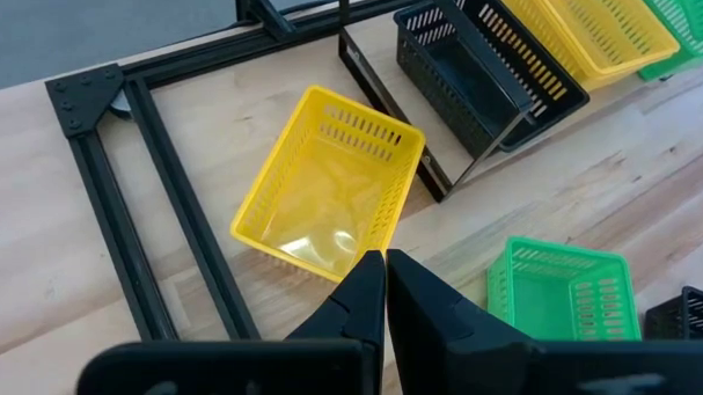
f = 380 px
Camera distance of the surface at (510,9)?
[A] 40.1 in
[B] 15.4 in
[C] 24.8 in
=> [B]
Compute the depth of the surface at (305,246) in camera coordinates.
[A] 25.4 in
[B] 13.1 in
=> [B]
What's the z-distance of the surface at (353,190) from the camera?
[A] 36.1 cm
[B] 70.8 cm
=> [A]
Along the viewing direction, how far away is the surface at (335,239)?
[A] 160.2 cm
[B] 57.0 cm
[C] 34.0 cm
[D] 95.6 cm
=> [C]
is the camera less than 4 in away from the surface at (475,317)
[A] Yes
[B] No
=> [A]
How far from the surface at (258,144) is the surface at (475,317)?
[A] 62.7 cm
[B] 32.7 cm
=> [B]
